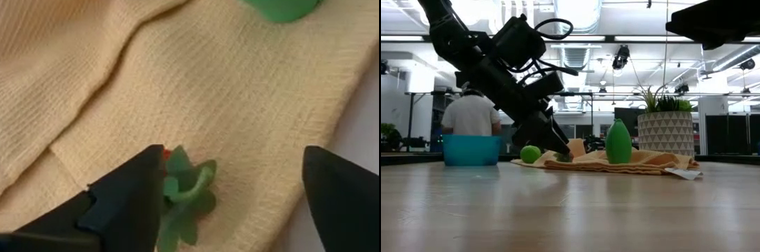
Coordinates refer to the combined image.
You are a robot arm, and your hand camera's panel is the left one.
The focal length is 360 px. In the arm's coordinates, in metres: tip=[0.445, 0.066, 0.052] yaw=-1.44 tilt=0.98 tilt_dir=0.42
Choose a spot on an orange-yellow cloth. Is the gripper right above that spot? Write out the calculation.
Orange-yellow cloth: at (66, 39)
Spot straight below the gripper: (266, 195)
Gap right in the picture ≈ -0.114 m
Gap up in the picture ≈ 0.110 m
Picture right, in the arm's axes = (cos(yaw), sin(yaw)) = (cos(-1.44), sin(-1.44)) = (0.130, -0.991)
Picture up, in the arm's axes = (-sin(yaw), cos(yaw)) = (0.991, 0.130)
Move = gap right · picture right + gap up · picture up = -0.114 · (0.130, -0.991) + 0.110 · (0.991, 0.130) = (0.094, 0.127) m
New position = tip + move = (0.445, 0.066) + (0.094, 0.127) = (0.539, 0.193) m
Length of the move = √(0.094² + 0.127²) = 0.158 m
Lined up (within 0.02 m)? 0.158 ≥ 0.02, so no
